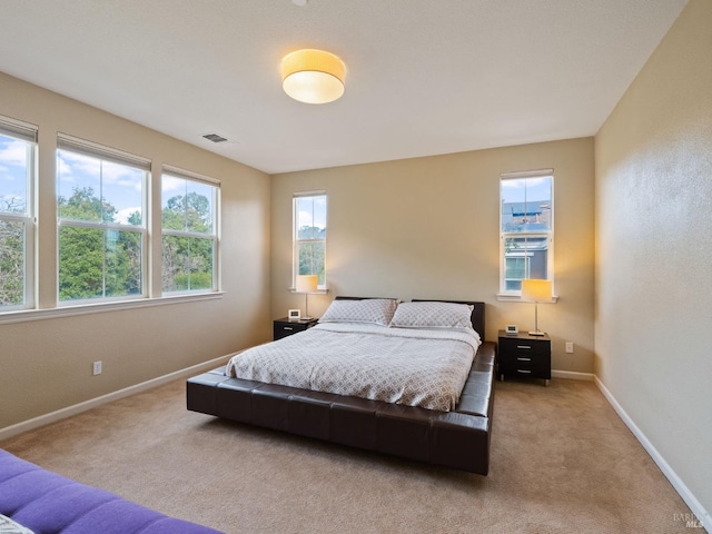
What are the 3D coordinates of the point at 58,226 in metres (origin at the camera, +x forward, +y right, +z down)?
(2.85, -2.42, -0.33)

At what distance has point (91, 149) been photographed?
10.1 ft

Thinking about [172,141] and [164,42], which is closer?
[164,42]

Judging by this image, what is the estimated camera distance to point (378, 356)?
108 inches

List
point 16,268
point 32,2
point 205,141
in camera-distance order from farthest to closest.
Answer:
point 205,141
point 16,268
point 32,2

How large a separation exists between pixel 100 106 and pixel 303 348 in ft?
8.98

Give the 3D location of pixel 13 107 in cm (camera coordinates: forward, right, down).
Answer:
(257, -251, -117)

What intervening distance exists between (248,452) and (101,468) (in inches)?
34.0

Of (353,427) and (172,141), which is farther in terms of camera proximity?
(172,141)

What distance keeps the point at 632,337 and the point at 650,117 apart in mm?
1583

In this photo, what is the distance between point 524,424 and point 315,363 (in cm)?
172

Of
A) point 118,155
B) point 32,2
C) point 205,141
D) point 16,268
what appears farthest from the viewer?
point 205,141

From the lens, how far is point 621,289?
2.92 metres

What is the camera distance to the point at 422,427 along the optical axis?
205 cm

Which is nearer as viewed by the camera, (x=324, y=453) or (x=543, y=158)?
(x=324, y=453)

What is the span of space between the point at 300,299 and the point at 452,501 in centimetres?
364

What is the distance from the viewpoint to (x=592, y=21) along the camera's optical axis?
2.00 meters

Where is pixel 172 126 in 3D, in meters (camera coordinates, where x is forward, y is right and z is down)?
(3.49, -1.82, -1.40)

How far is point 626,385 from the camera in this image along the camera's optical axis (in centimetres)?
279

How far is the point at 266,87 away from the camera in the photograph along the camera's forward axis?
273 centimetres

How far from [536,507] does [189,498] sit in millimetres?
1829

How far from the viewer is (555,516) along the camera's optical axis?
1.75 metres

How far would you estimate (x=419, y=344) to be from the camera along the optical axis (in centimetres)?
316
